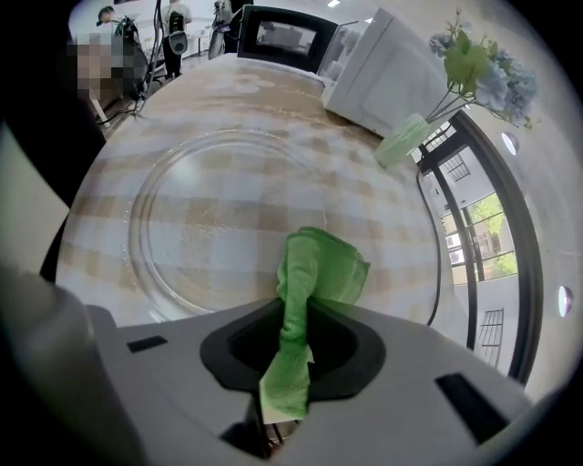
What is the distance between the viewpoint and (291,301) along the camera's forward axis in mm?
98

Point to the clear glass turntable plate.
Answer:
[210,218]

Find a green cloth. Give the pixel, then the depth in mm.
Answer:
[319, 268], 111 mm

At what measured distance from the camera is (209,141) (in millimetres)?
148

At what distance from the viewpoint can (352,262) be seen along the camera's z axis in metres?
0.121

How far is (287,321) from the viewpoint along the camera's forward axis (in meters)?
0.093

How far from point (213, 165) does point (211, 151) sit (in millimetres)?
25

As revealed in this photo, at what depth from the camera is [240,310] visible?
0.077 metres

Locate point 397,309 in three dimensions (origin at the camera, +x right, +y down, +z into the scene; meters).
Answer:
(0.140, 0.108, 0.148)

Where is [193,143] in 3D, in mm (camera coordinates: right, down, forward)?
(-135, -117, 140)

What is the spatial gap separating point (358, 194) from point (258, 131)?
177 mm

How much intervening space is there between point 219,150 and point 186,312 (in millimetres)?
181

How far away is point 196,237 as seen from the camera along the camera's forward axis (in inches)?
4.38

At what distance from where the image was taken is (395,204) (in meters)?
0.215

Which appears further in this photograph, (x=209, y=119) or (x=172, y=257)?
(x=209, y=119)

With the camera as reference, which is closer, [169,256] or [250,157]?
[169,256]

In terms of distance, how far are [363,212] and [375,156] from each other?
0.165m

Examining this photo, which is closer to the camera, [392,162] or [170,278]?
[170,278]

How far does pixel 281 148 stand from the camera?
6.88 inches
